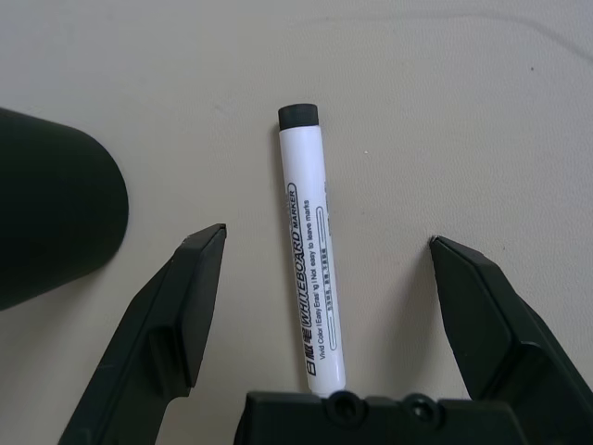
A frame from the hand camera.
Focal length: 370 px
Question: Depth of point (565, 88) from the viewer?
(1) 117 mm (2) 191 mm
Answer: 1

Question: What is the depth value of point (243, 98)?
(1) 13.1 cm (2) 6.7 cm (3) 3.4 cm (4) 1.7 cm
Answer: 1

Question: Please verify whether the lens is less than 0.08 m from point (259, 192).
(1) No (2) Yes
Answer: 1

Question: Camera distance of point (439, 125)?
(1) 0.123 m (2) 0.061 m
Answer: 1

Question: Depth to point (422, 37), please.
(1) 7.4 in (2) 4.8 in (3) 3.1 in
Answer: 2

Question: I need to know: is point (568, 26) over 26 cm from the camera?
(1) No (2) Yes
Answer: 1

